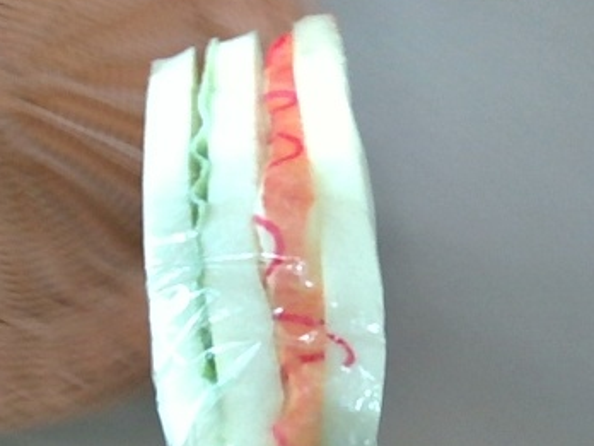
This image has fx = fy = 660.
### What's the depth to the sandwich at (267, 325) in m? Just the number.
0.124

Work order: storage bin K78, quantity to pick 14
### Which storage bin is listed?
The storage bin listed is K78.

### Range to the surface at (140, 193) in m? Just the number.
0.306

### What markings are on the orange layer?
Curvy red squiggles

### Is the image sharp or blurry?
Blurry

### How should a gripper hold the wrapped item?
Grip it gently across its sides so it isn't squashed and the wrap doesn't tear.

### For this image, determine the depth of the surface at (321, 390). Use m. Just the number.
0.119

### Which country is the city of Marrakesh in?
Morocco

